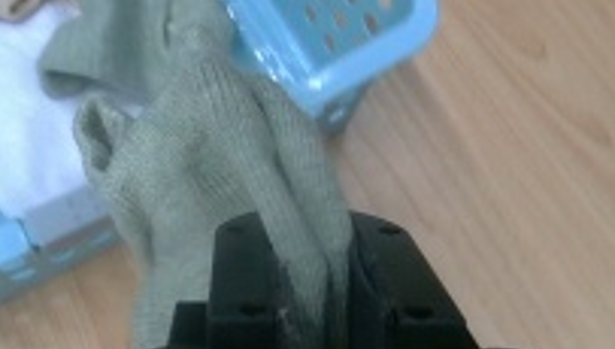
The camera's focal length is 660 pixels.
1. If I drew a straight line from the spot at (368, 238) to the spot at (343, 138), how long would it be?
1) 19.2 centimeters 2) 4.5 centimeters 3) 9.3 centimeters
1
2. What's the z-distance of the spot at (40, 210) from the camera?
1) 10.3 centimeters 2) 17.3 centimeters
2
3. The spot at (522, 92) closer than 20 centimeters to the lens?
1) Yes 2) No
2
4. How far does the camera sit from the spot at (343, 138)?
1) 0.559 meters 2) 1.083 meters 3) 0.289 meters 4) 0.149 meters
3
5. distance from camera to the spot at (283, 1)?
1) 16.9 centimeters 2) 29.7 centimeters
2
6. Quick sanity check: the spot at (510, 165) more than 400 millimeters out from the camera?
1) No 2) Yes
1
